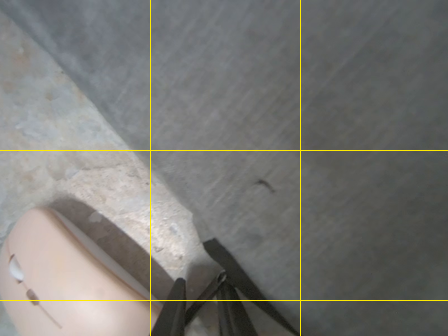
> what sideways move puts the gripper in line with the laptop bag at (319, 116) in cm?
Probably 4.1 centimeters right.
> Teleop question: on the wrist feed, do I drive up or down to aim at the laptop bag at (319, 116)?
Move the hand up.
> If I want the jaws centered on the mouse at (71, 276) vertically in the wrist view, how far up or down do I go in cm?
Jog 0.9 centimeters up.
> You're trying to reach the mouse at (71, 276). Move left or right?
Going by the photo, left.
